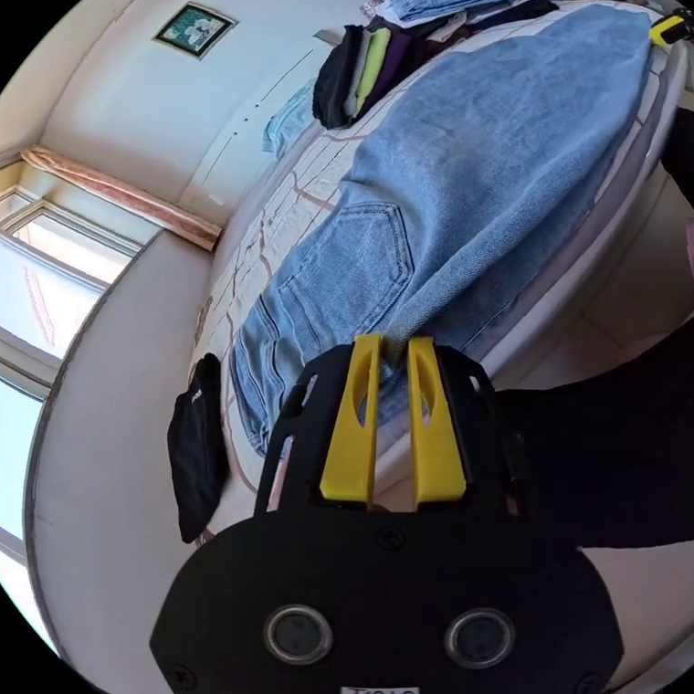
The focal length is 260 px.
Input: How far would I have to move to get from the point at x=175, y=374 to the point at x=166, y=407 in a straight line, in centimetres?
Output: 20.2 centimetres.
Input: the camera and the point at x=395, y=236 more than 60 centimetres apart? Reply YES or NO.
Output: NO.
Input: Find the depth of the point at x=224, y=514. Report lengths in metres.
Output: 0.466 metres.
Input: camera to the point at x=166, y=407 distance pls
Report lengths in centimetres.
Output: 98.9 centimetres.
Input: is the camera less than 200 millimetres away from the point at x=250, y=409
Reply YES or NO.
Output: NO.
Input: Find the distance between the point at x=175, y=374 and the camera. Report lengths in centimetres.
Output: 113.8 centimetres.
